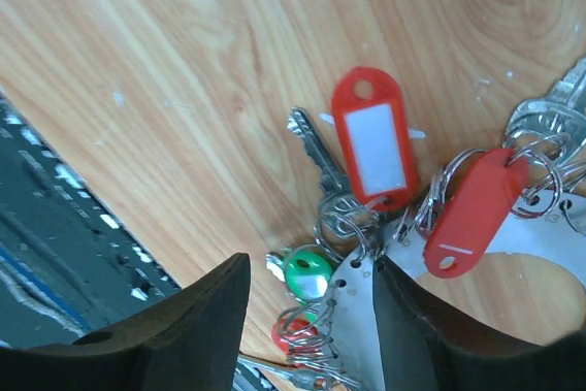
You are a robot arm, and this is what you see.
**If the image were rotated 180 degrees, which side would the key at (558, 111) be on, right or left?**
Left

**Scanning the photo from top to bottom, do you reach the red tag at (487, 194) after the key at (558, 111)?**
Yes

